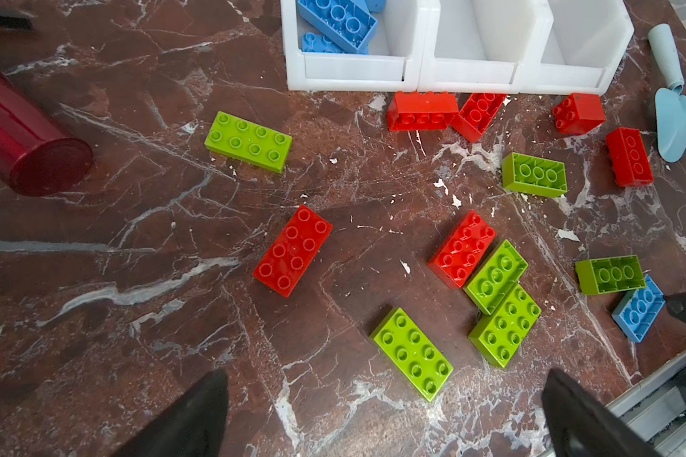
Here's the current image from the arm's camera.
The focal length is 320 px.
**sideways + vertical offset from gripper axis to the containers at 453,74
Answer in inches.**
Go 2.8 inches right and 2.3 inches up.

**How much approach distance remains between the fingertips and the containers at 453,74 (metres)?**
0.271 metres forward.

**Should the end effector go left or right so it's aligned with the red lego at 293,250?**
Left, I think.

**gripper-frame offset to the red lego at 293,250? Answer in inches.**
Move the gripper 2.7 inches left, 2.0 inches down and 5.9 inches forward.

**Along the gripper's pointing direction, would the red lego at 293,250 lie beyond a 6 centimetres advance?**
Yes

